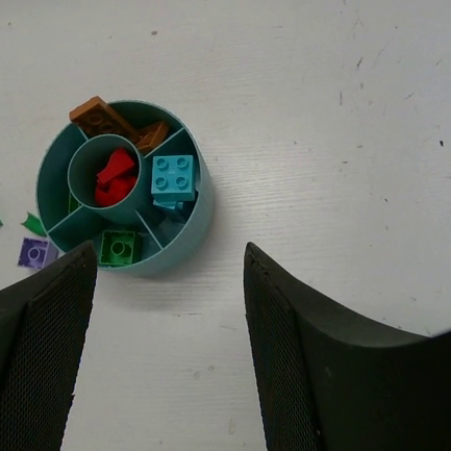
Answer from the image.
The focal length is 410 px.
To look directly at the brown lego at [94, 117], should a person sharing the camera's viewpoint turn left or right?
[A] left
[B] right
[A]
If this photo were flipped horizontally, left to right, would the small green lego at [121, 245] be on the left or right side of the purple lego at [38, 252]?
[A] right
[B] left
[B]
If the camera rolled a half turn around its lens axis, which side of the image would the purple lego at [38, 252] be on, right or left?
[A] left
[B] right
[B]
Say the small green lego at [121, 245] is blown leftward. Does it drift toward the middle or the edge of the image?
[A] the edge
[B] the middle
[A]
